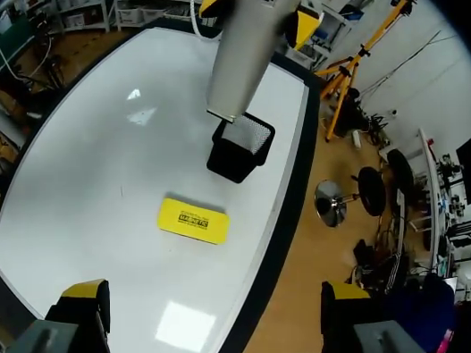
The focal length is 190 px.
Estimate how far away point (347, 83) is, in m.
1.063
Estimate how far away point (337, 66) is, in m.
1.237
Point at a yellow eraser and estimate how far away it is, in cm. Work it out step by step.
Pixel: (181, 218)
Opposite edges: (160, 212), (227, 231)
Apparent size = sqrt((227 - 160)^2 + (231 - 212)^2) = 70 px
True size ≈ 10.7 cm
Depth = focal length * true size / apparent size = 190 * 10.7 / 70 = 29.0 cm
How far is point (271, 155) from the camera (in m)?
0.367
